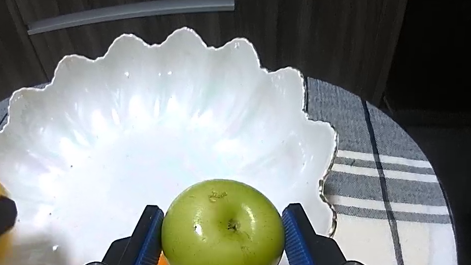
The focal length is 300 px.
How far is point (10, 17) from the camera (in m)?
0.669
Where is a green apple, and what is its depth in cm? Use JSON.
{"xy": [221, 236], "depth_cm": 9.9}
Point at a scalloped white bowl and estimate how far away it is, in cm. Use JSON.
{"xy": [139, 122], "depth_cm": 28.7}
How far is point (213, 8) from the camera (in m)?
0.659
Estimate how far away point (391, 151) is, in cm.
25.0
